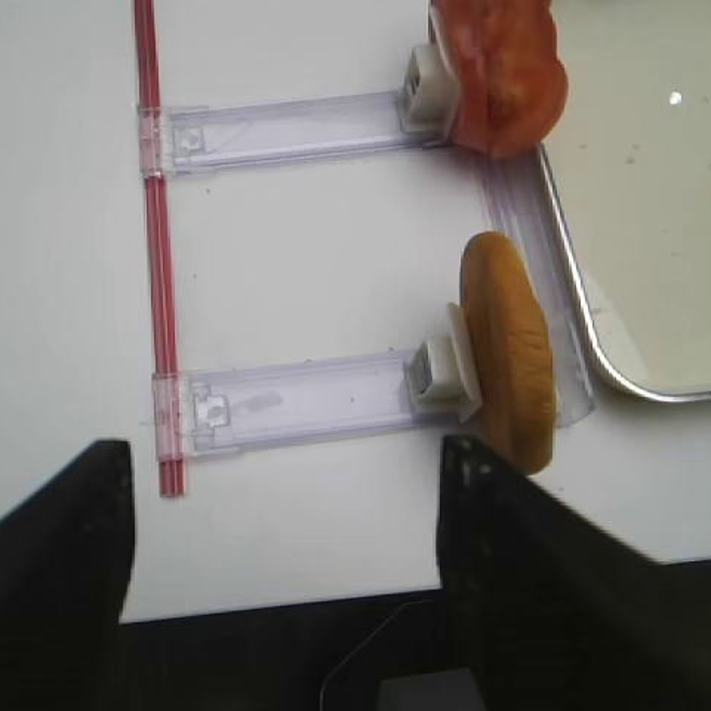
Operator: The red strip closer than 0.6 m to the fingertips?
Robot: yes
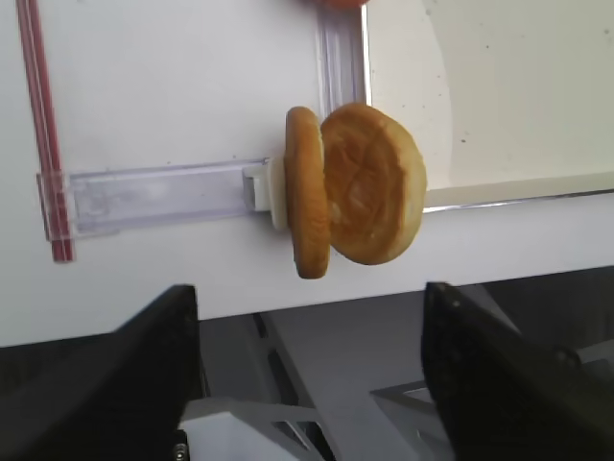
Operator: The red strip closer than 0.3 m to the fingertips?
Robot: yes
